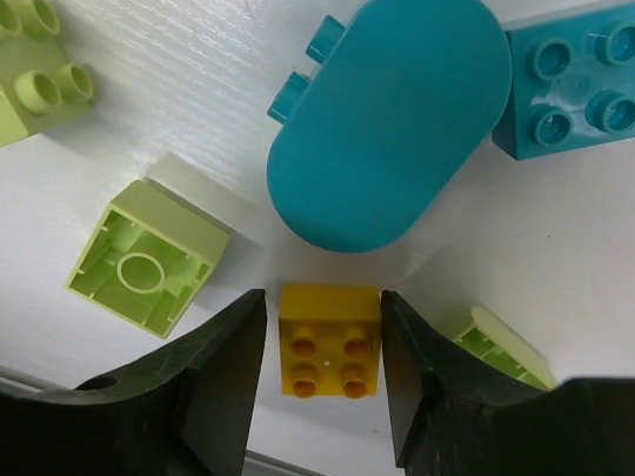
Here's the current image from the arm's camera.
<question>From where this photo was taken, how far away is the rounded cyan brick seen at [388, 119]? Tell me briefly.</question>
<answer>0.098 m.</answer>
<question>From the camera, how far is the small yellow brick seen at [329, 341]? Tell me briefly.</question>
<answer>Depth: 0.140 m.</answer>
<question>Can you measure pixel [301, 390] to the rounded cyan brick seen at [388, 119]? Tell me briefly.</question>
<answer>About 0.090 m.</answer>
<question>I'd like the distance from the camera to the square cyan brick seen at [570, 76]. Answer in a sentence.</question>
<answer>I'd say 0.104 m.</answer>
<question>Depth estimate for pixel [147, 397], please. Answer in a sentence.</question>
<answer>It's roughly 0.064 m from the lens.</answer>
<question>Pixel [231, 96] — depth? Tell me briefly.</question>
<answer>Around 0.127 m.</answer>
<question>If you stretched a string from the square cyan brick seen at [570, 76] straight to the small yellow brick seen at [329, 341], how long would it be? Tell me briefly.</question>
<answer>Roughly 0.095 m in a straight line.</answer>
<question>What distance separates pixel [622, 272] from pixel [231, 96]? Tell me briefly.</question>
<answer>Close to 0.136 m.</answer>
